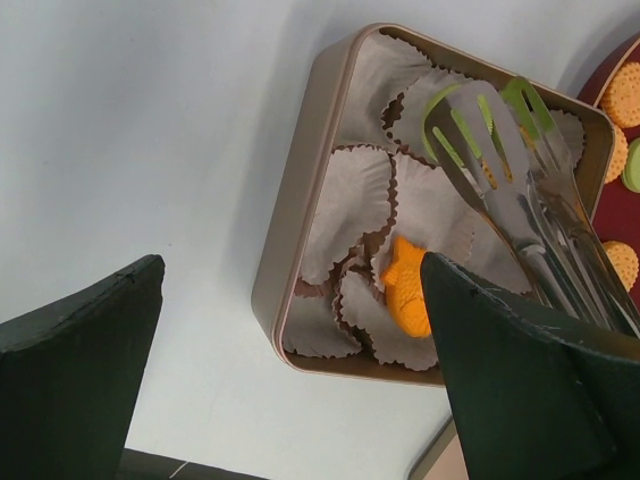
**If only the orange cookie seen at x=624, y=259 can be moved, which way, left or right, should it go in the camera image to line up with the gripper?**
left

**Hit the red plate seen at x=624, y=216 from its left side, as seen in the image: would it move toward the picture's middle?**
no

